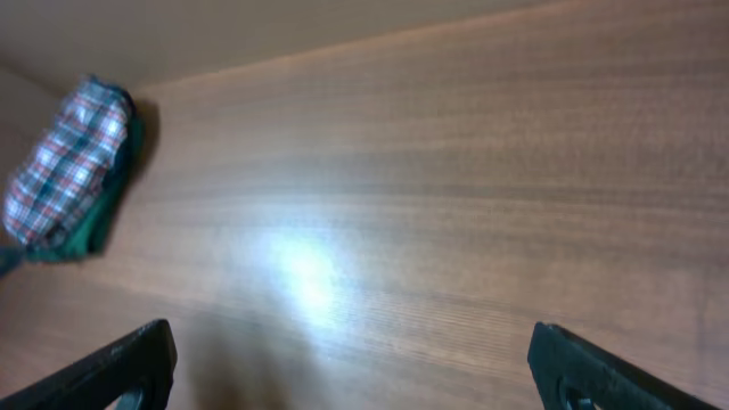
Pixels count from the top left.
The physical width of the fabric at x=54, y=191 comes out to 12.4 centimeters.
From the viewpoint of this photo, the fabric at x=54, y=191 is 56.0 centimeters away.
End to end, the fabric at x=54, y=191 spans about 27.6 centimeters.
